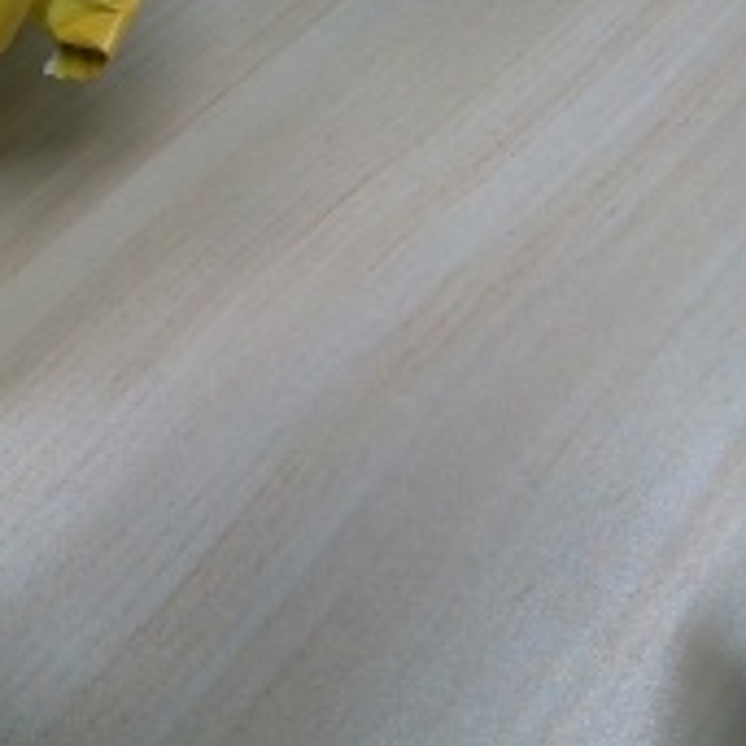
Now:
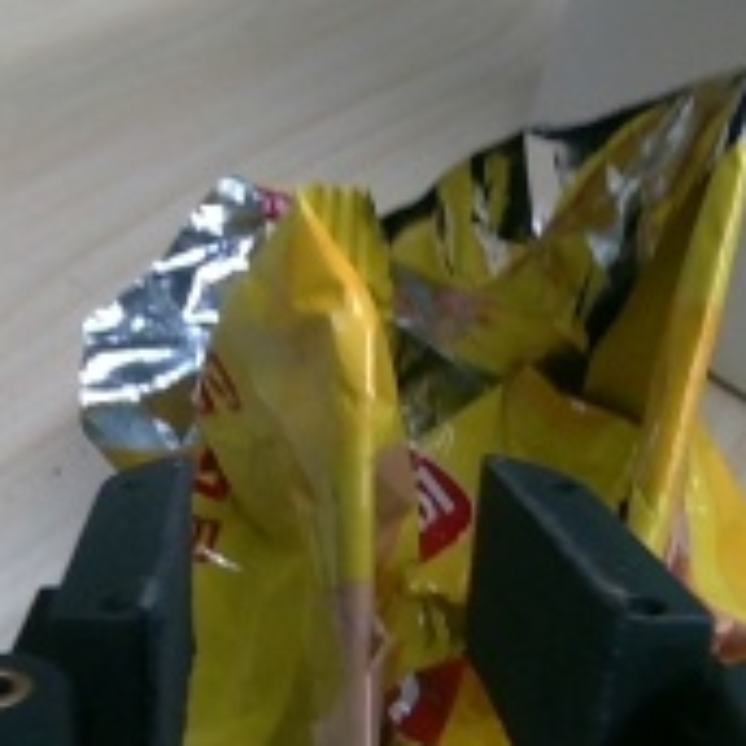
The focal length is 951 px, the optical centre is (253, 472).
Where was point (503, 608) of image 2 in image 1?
on the gripper
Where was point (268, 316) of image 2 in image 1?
out of view
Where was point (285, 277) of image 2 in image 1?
out of view
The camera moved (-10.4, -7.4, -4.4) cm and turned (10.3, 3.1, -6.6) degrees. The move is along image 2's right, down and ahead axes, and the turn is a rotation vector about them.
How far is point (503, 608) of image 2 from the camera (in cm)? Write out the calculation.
Match in image 1: it moves with the camera, so can't triangulate
Depth ≈ 9.3 cm
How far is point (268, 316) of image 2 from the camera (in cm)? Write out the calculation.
Match in image 1: out of view, so can't triangulate
Depth ≈ 9.0 cm
